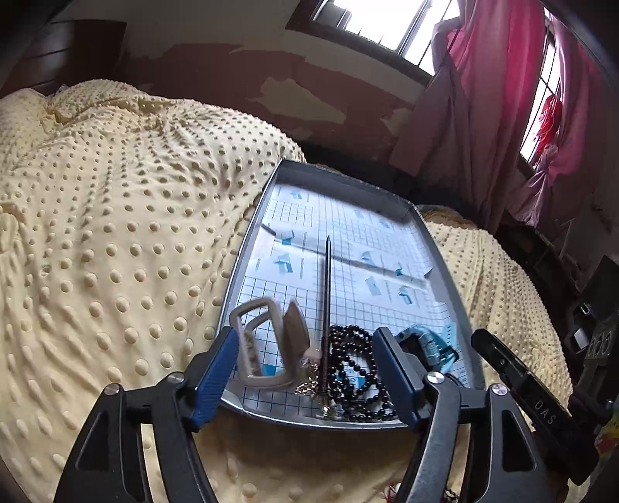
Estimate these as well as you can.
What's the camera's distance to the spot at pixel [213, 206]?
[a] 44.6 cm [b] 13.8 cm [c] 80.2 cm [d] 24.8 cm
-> d
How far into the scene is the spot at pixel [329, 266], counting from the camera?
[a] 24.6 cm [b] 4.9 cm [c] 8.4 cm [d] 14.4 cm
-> a
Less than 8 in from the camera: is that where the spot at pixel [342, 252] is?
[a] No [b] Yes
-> a
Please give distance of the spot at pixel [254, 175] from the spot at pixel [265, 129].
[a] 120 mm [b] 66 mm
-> a
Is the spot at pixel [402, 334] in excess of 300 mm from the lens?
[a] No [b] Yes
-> a
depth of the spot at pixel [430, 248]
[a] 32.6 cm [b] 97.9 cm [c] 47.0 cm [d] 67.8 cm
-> a
